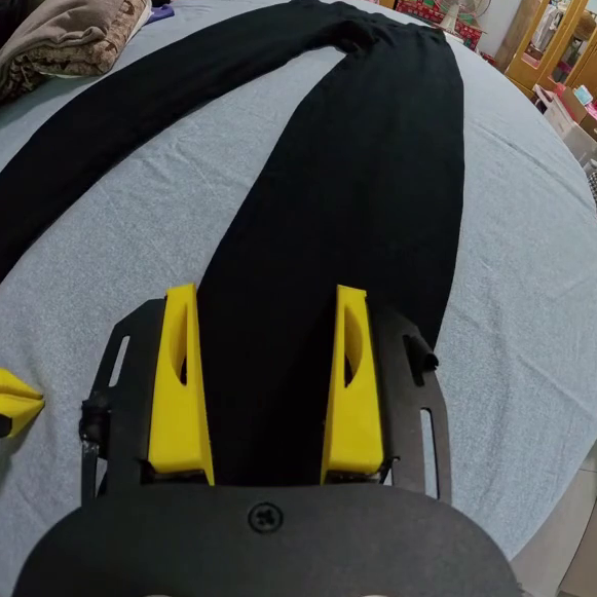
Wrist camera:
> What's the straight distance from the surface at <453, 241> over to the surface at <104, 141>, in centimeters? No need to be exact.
Around 24 cm.
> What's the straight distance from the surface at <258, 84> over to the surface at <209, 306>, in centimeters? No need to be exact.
Around 20 cm.
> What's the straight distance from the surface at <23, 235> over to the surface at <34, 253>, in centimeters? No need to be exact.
Around 2 cm.
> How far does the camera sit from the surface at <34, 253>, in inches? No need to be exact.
Around 5 in.
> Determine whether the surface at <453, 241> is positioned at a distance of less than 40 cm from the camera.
Yep.
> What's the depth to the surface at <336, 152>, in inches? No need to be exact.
Around 7 in.
